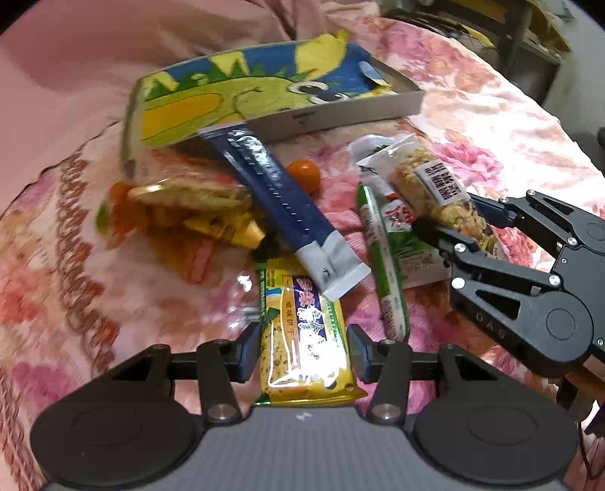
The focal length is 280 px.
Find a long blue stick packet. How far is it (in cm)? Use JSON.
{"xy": [280, 196], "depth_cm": 20.0}
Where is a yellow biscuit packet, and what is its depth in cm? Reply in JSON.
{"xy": [302, 325], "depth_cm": 15.3}
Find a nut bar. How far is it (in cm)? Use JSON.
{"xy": [434, 189], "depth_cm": 16.7}
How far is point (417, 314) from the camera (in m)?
0.197
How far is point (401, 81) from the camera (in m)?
0.305
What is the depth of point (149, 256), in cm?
20.6
